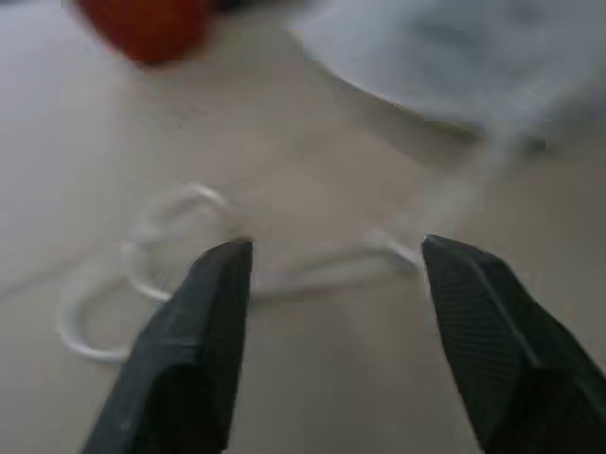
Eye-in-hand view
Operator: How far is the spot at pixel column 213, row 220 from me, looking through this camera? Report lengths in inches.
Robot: 5.4
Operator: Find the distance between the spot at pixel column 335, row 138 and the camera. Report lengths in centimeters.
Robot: 16.8
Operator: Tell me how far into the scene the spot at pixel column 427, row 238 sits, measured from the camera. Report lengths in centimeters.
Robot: 9.5
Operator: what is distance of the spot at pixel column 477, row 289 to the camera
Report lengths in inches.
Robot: 2.8
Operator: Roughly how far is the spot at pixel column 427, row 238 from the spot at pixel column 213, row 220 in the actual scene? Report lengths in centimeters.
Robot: 7.7
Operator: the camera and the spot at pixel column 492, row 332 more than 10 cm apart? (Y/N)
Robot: N
